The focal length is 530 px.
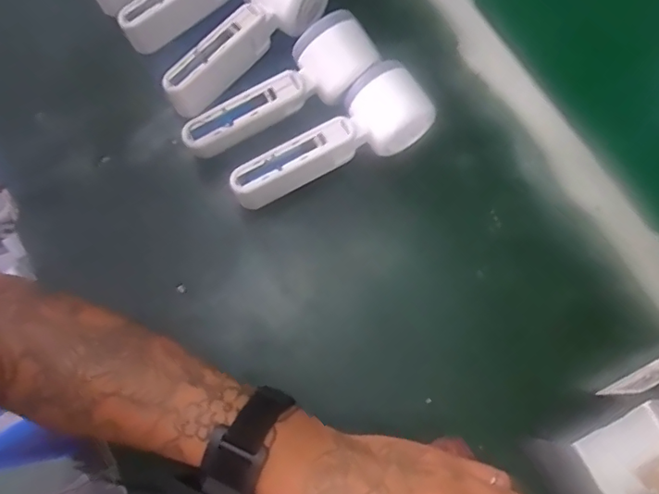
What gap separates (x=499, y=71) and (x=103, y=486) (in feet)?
1.733

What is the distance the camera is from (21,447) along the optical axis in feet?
2.223

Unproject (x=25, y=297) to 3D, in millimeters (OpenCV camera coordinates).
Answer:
(-193, 32, 335)

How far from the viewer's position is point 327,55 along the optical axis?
1.385ft

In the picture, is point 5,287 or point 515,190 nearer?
point 5,287

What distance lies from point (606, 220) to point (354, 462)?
29.1cm

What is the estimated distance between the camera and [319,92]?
0.433 meters

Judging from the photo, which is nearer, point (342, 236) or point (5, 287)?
point (5, 287)

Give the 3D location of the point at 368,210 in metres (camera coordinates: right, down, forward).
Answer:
(0.031, -0.029, 0.416)

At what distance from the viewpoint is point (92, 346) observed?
0.319m

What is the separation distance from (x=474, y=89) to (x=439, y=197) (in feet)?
0.344

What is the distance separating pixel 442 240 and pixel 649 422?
7.20 inches

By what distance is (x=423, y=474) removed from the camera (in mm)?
297

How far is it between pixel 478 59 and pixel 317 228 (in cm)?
21.0

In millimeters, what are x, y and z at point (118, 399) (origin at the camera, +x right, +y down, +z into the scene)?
(-125, 90, 315)

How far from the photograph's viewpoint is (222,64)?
41.6 centimetres

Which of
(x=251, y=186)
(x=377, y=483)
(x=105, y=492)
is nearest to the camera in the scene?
(x=377, y=483)

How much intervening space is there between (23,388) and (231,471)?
134 millimetres

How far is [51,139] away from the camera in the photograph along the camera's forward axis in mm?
438

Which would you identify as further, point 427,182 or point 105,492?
point 105,492

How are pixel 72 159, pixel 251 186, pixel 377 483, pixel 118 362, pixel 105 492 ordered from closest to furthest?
1. pixel 377 483
2. pixel 118 362
3. pixel 251 186
4. pixel 72 159
5. pixel 105 492

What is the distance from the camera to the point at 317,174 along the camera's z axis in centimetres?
42.4

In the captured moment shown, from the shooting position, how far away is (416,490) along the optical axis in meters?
0.286
